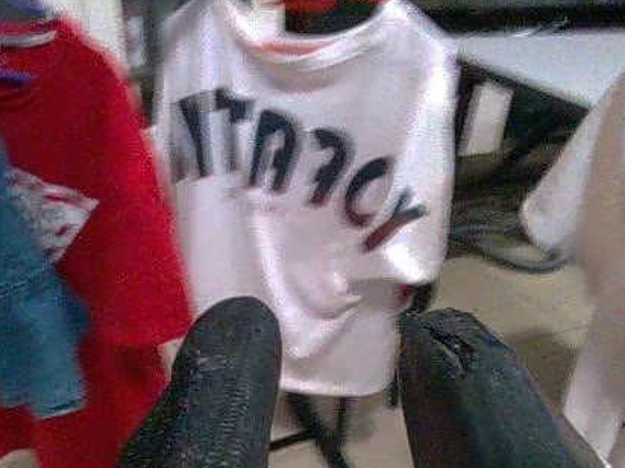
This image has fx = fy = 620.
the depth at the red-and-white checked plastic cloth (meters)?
Not in view

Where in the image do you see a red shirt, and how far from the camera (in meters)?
(81, 223), 0.572 metres

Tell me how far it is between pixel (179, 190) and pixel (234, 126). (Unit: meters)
Roughly 0.110 metres

